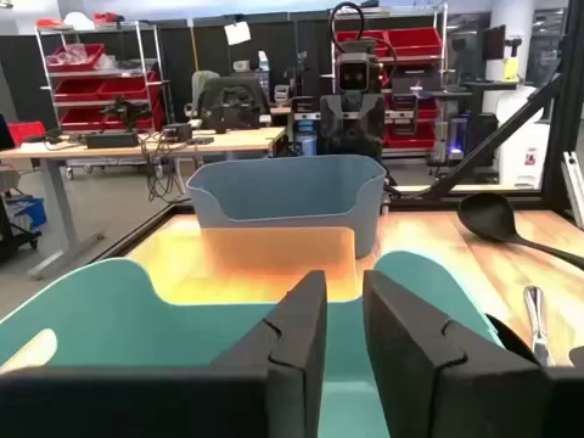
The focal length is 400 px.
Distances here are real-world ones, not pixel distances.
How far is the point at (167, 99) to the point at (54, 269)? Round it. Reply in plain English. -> The distance separating the point at (167, 99) and the point at (54, 269) is roughly 2.6m.
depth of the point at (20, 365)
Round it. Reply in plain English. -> From the viewpoint of this photo, the point at (20, 365) is 0.2m away.
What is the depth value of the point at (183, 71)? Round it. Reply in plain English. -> The depth of the point at (183, 71) is 4.5m.
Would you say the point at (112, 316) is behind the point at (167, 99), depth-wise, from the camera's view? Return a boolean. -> false
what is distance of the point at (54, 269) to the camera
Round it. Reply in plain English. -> The distance between the camera and the point at (54, 269) comes out to 2.7m.
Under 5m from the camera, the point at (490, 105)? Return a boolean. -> true
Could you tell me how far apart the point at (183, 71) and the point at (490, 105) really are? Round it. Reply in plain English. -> The Euclidean distance from the point at (183, 71) to the point at (490, 105) measures 3.3m.
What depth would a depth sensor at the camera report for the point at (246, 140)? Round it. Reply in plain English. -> The camera depth at the point at (246, 140) is 2.4m.
